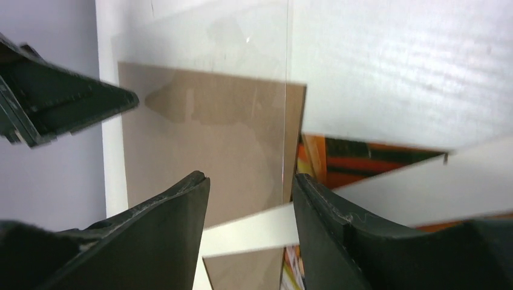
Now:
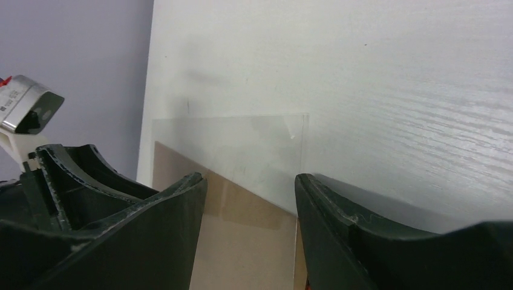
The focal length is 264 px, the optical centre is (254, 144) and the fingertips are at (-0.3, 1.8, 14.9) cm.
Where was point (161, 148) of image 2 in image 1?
[124, 66]
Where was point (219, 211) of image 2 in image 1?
[188, 118]
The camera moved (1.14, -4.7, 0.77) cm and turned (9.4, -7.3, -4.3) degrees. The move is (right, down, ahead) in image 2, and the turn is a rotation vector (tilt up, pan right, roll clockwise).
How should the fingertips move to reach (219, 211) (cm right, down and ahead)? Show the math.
Match in image 1: (188, 118)
Lens distortion: small
Corrected for the turn = (188, 118) rotated by (-9.4, 7.3, 4.3) degrees = (223, 158)
Parallax in y = 158 - 211 = -53 px
Pixels from centre = 158 - 144 = 14 px
Depth = (focal length * move down - pixels from centre * move ahead) / parallax = (264 * (-4.7) - 14 * 0.77) / (-53) = (-1240.8 - 10.78) / (-53) = -1251.58 / (-53) = 23.6 cm
Right of the camera = (x - centre x) * depth / focal length = (219 - 254) * 23.6 / 264 = -3.1 cm
Down from the camera = (y - centre y) * depth / focal length = (211 - 144) * 23.6 / 264 = 6.0 cm
From the fingertips = (right, down, depth) - fingertips = (-3.1, 6.0, 23.6) - (-0.3, 1.8, 14.9) = (-2.8, 4.2, 8.7) cm
Between the fingers? no
